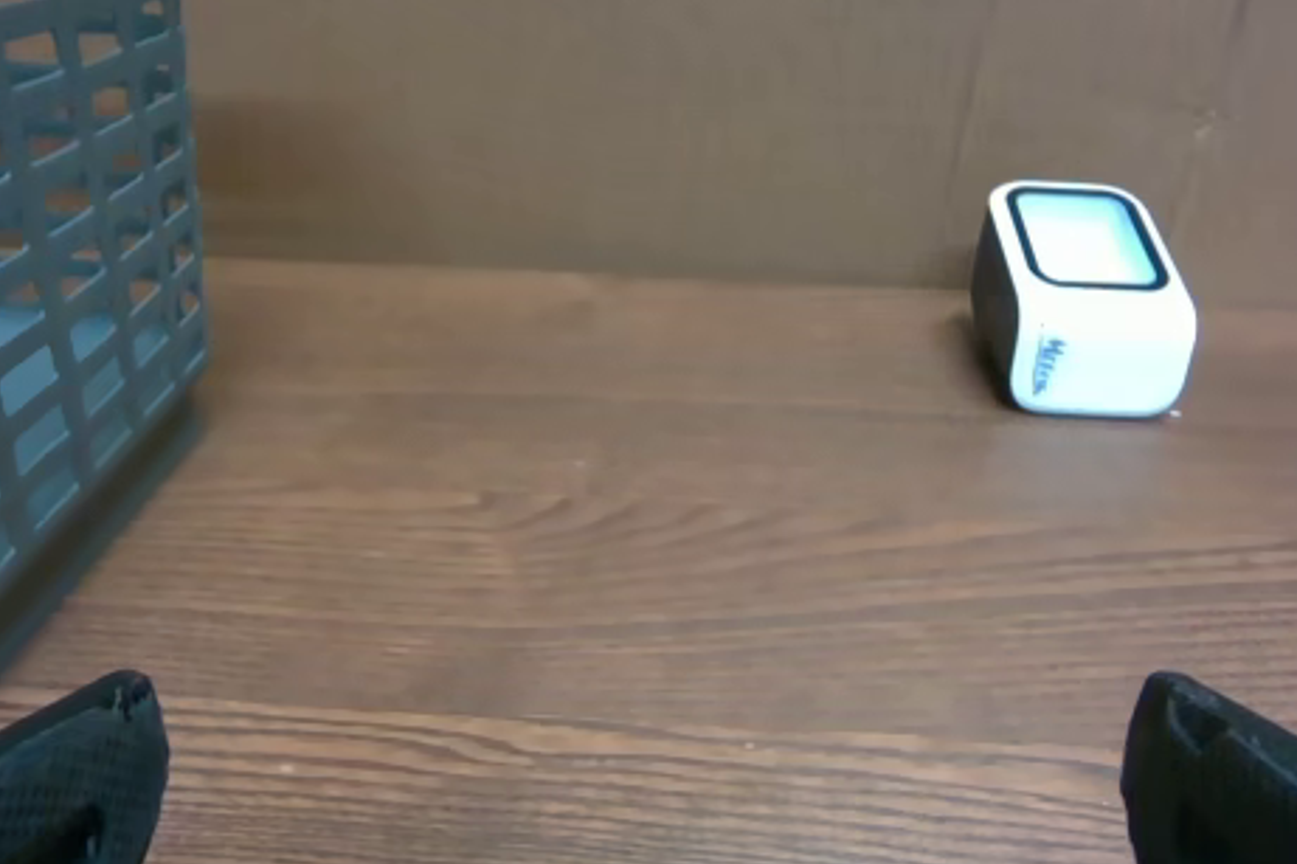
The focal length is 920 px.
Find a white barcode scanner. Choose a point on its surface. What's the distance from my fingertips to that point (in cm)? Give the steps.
Where the fingertips would meet: pixel (626, 722), depth: about 9.5 cm
White barcode scanner: pixel (1084, 299), depth: about 45.3 cm
Ahead = object depth - fingertip depth = 45.3 - 9.5 = 35.8 cm
Right of the fingertips: about 22.4 cm
Down from the fingertips: about -8.3 cm
Straight-line distance = sqrt(ahead^2 + right^2 + down^2) = sqrt(35.8^2 + 22.4^2 + (-8.3)^2) = 43.0 cm
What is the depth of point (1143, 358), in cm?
45.7
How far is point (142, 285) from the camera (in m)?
0.36
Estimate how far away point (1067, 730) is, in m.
0.30
